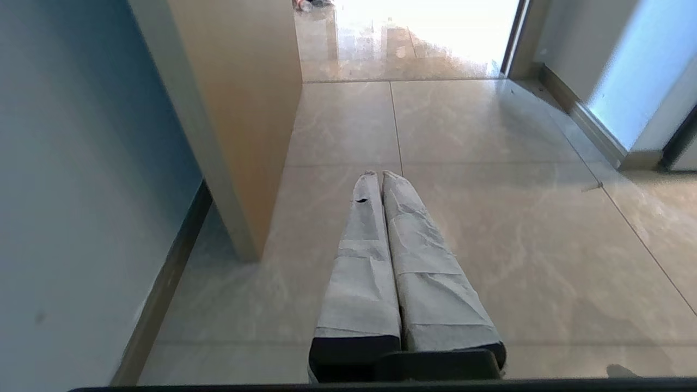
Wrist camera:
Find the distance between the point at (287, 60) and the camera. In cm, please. Maybe 129.4 cm.
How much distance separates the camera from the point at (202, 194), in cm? Depth: 105.3 cm.
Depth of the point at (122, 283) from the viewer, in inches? Approximately 27.4 in.
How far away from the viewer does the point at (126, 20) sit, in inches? 28.5 in.
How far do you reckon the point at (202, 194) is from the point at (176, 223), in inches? About 6.4 in.
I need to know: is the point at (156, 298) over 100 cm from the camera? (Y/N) N
